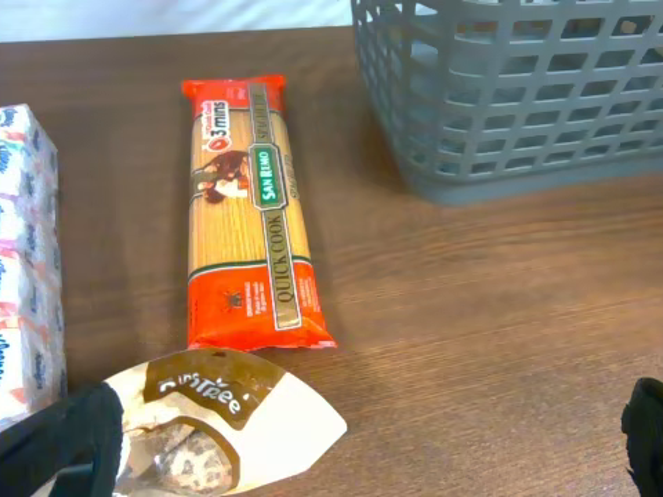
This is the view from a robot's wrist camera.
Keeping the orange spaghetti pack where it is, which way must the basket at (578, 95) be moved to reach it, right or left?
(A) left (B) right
A
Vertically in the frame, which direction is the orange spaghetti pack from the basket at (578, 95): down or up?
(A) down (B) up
A
